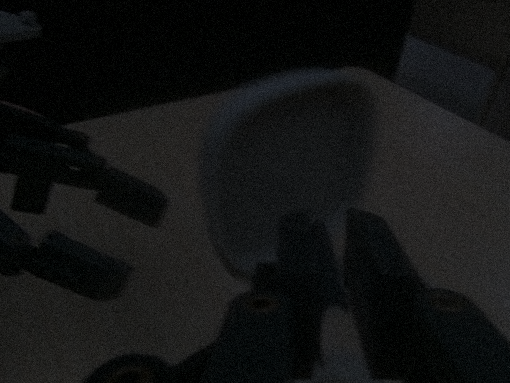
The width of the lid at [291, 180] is 7 cm.
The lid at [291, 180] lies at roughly 15 cm from the camera.
